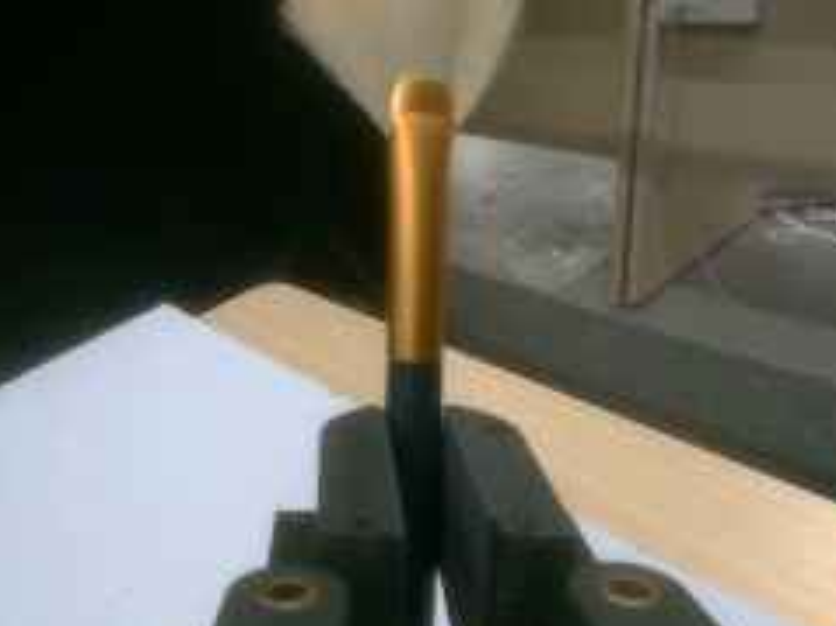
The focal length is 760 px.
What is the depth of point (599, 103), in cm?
155.2
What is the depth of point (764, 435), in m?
1.503
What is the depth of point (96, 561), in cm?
36.8
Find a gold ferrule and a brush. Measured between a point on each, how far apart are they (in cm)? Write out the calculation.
Gold ferrule: pixel (421, 120), depth: about 8.5 cm
Brush: pixel (407, 54), depth: about 8.7 cm
Offset across the image: about 0.9 cm
Depth offset = 8.7 - 8.5 = 0.2 cm
Total distance = sqrt(offset across the image^2 + depth offset^2) = sqrt(0.9^2 + 0.2^2) = 0.9 cm
